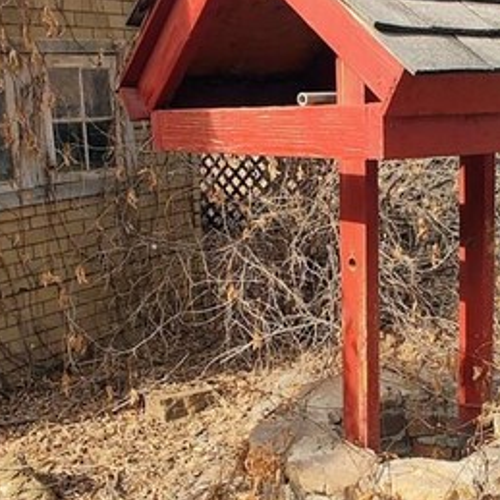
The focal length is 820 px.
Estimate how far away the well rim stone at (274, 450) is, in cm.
251.6
